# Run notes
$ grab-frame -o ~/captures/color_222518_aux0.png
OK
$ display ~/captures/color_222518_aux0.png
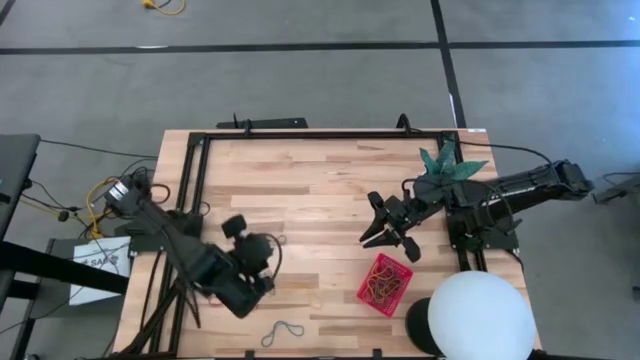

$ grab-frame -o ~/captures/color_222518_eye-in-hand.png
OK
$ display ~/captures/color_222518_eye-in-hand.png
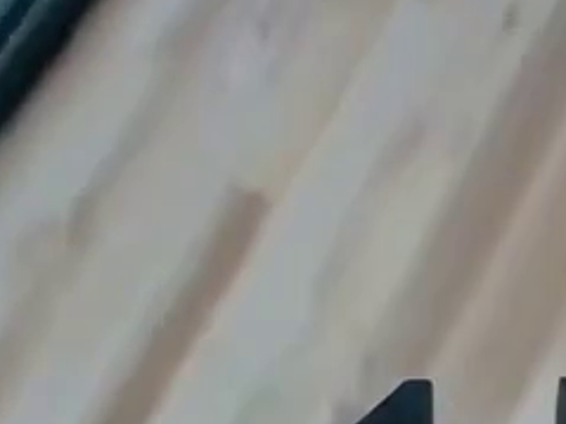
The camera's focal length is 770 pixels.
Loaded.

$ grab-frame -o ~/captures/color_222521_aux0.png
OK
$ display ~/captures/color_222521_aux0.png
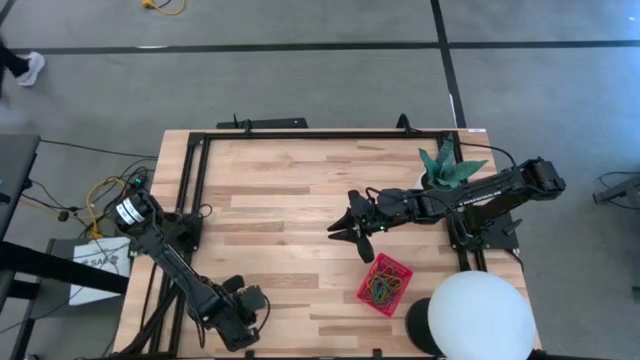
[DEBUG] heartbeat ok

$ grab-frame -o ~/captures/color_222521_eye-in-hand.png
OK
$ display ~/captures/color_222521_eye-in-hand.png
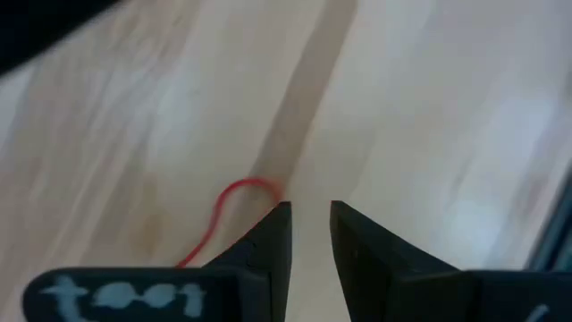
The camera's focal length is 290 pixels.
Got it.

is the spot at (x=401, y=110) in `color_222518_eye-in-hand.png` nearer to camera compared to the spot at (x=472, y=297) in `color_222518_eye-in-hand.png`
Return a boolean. false
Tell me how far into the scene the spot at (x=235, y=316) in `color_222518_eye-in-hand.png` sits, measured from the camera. 42.3 cm
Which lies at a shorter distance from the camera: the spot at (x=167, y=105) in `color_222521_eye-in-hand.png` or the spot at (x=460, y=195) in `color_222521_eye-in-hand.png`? the spot at (x=167, y=105) in `color_222521_eye-in-hand.png`
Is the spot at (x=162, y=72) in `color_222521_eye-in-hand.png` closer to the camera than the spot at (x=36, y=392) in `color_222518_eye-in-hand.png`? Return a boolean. true
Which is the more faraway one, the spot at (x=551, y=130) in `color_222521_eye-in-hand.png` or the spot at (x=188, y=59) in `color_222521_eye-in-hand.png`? the spot at (x=551, y=130) in `color_222521_eye-in-hand.png`
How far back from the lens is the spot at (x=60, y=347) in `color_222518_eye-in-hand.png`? 46.3 cm
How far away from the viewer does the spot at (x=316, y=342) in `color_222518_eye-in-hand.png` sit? 39.4 cm
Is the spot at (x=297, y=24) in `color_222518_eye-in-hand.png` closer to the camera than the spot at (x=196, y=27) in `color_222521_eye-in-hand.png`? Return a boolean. false
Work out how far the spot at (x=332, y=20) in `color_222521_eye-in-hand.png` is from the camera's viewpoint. 12.0 cm
